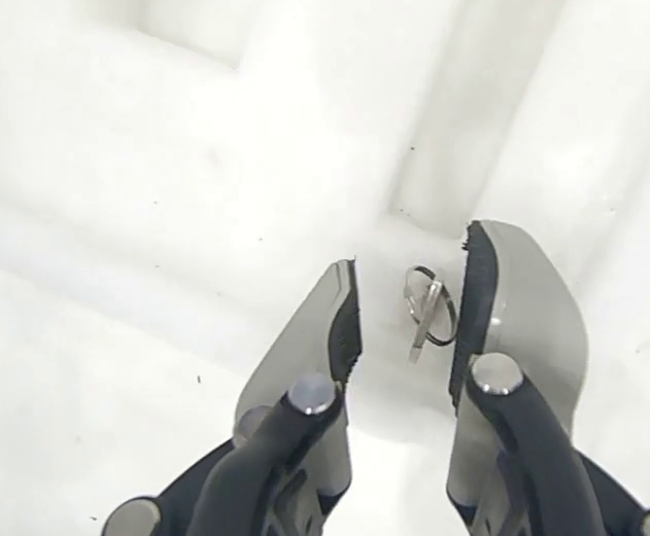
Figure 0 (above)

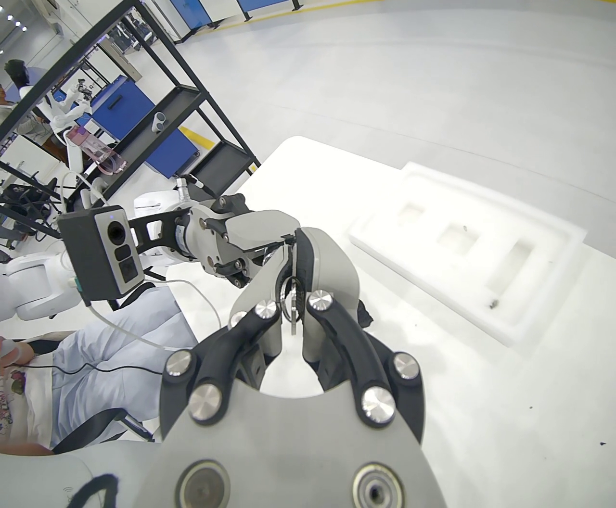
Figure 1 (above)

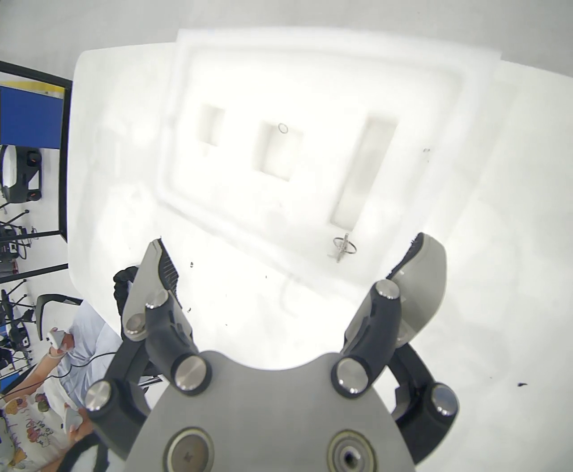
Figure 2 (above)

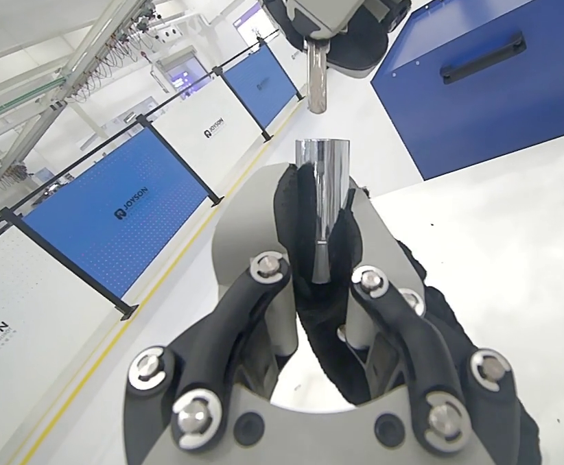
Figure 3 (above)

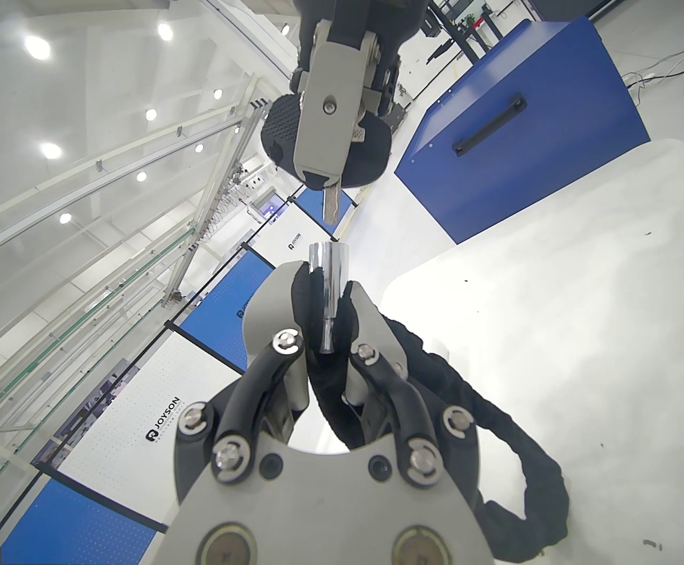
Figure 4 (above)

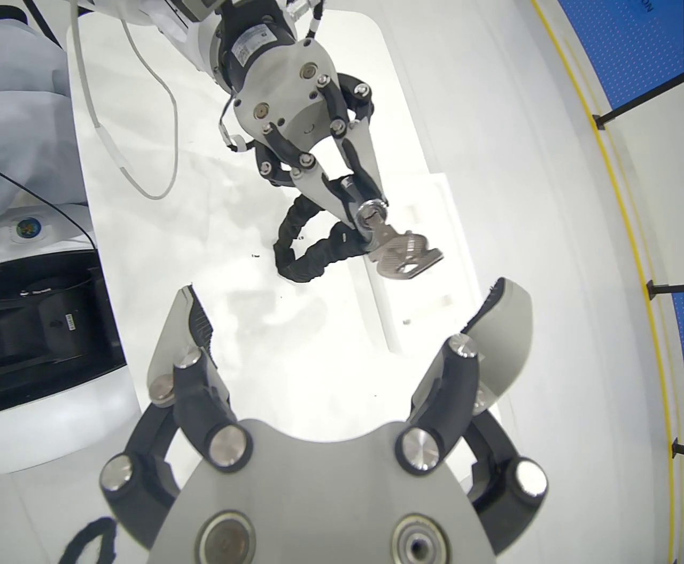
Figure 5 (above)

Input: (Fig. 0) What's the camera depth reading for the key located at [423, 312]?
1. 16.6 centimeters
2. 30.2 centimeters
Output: 1.
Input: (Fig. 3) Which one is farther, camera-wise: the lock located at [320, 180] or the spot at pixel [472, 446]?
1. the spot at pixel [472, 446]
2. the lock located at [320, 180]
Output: 2.
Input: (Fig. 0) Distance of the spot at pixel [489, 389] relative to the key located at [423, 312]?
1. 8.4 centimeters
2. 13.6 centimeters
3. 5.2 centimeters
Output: 1.
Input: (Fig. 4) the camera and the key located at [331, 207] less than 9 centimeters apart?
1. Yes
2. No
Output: 2.
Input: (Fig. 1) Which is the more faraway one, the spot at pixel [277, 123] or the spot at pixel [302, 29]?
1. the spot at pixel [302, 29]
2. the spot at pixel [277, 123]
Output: 1.
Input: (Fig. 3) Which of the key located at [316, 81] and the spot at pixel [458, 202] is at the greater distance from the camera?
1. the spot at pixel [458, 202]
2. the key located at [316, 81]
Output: 1.
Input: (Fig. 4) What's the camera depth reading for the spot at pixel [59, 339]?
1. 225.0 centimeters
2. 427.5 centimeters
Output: 2.
